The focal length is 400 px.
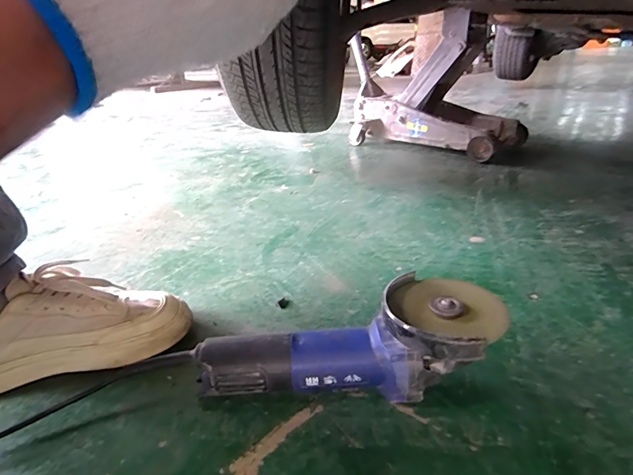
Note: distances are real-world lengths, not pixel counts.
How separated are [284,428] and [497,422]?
0.192 meters

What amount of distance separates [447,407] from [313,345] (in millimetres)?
140

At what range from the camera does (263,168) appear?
1.207 metres

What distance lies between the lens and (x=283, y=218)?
82.5 cm

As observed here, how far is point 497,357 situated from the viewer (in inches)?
16.98

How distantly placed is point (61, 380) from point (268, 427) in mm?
240

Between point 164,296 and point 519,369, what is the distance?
409 millimetres

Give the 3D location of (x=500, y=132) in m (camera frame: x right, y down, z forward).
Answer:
(0.569, -0.325, 1.250)

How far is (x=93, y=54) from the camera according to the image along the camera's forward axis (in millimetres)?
111

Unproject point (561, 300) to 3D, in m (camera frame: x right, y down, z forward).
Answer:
(0.320, 0.082, 0.524)

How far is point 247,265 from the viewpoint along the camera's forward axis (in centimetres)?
64.8

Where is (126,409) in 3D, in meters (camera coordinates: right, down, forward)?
(-0.189, 0.171, 0.384)

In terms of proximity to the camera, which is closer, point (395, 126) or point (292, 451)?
point (292, 451)

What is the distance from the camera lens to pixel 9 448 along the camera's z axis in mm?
339

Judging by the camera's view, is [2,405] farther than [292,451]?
Yes

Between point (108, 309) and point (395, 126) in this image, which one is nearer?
point (108, 309)

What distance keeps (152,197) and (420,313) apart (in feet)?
2.712

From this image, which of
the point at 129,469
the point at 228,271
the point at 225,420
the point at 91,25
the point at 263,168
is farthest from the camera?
the point at 263,168

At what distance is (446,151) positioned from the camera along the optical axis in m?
1.265

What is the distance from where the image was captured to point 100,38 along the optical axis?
0.110 m

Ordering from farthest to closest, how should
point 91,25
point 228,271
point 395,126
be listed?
point 395,126, point 228,271, point 91,25

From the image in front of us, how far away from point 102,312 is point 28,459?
0.476ft

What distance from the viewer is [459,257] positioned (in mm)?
646
